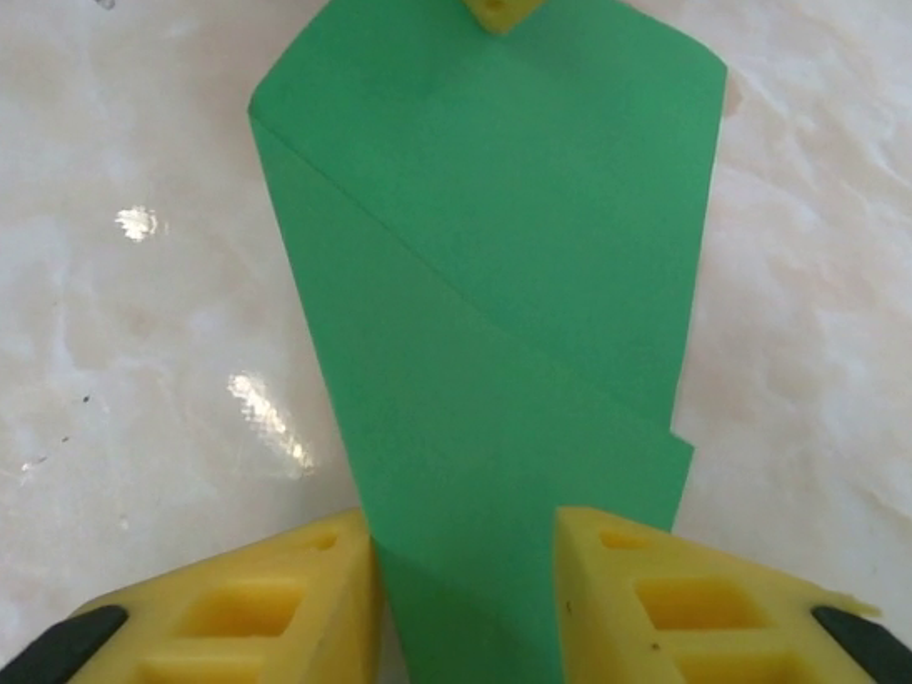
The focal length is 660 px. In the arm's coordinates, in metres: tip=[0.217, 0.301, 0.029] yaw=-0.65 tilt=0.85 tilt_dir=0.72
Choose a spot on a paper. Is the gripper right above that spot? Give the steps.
Paper: pixel (494, 252)
Going straight down, the gripper lands at: (461, 539)
Offset right in the picture ≈ 0.007 m
Offset up in the picture ≈ 0.050 m
Picture right, in the arm's axes = (cos(yaw), sin(yaw)) = (cos(-0.65), sin(-0.65)) = (0.796, -0.605)
Picture up, in the arm's axes = (-sin(yaw), cos(yaw)) = (0.605, 0.796)
Move = offset right · picture right + offset up · picture up = 0.007 · (0.796, -0.605) + 0.050 · (0.605, 0.796) = (0.036, 0.036) m
New position = tip + move = (0.217, 0.301) + (0.036, 0.036) = (0.253, 0.337) m
Length of the move = √(0.036² + 0.036²) = 0.051 m
Lined up (within 0.02 m)? 0.051 ≥ 0.02, so no
